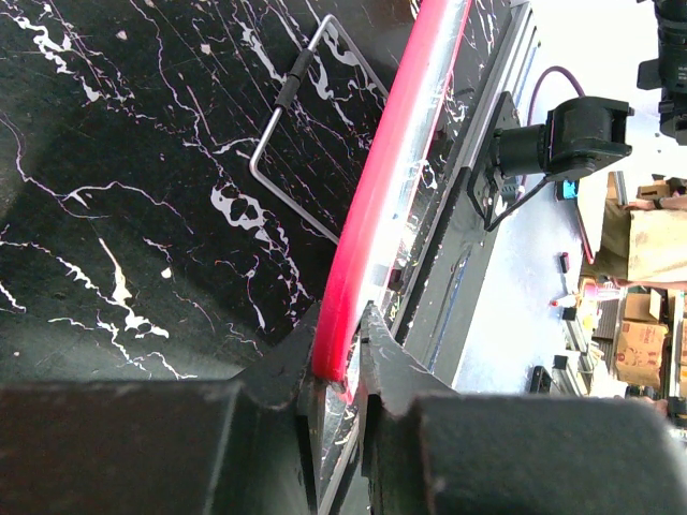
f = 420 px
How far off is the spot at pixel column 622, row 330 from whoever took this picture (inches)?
129.3 inches

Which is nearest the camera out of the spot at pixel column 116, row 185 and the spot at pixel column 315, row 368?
the spot at pixel column 315, row 368

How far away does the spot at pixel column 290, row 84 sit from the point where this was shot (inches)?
11.7 inches

